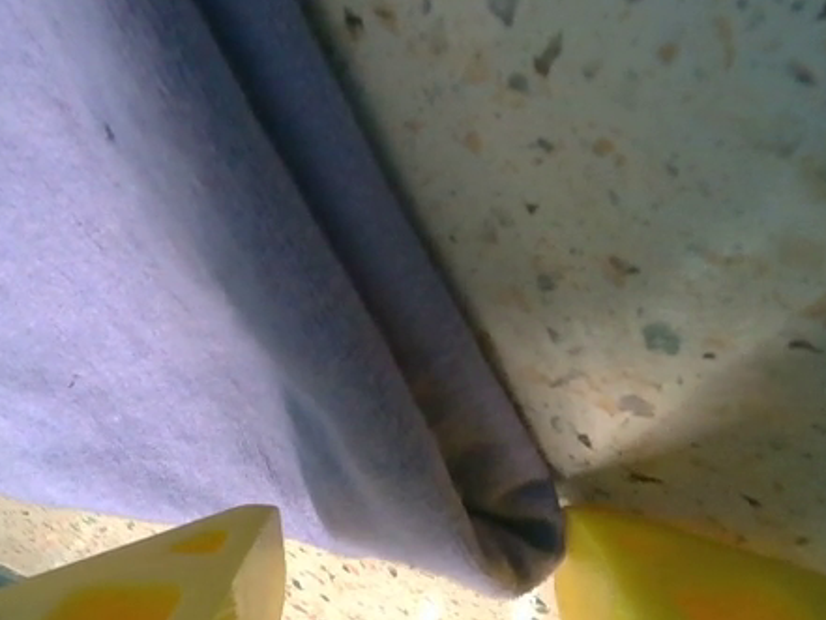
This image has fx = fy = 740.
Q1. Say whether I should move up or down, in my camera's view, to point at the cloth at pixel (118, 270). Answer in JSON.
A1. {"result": "up"}

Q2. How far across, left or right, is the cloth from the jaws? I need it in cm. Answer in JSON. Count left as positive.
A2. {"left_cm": 4.0}

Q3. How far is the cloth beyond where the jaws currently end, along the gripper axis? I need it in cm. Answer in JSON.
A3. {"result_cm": 2.0}

